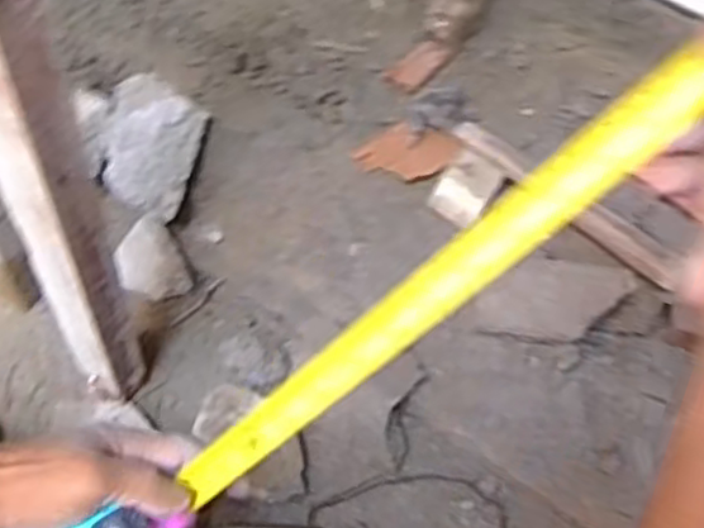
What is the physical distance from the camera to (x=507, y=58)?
39.81 inches

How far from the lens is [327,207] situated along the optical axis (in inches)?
34.65

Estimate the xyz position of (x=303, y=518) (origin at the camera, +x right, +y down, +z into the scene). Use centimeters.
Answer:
(-4.5, 23.5, 79.4)

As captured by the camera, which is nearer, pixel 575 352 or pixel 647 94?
pixel 647 94

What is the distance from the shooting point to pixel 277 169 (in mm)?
909

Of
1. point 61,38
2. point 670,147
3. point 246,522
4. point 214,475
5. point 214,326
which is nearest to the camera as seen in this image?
point 670,147

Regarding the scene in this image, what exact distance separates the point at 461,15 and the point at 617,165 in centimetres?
63.6

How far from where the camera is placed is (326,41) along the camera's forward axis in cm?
103.2

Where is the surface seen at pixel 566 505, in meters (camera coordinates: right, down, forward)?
(0.193, 0.221, 0.816)

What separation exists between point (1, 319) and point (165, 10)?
41.3 cm

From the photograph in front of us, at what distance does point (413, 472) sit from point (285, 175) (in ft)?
1.07

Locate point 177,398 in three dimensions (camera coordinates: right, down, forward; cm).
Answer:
(-17.2, 13.2, 83.8)

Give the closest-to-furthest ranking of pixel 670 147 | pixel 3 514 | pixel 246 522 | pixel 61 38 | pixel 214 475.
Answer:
pixel 670 147
pixel 3 514
pixel 214 475
pixel 246 522
pixel 61 38

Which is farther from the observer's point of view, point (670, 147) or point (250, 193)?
point (250, 193)

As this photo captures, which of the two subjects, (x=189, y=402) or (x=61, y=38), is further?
(x=61, y=38)

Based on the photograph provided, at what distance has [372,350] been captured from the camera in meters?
0.45

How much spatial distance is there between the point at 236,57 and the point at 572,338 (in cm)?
48.0

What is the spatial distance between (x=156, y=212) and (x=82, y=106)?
0.13 metres

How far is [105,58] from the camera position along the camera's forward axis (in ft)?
3.22

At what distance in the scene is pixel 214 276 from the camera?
89.5 centimetres

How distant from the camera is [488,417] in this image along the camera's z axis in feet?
2.69

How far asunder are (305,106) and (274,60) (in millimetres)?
91

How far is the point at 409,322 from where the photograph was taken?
444 millimetres
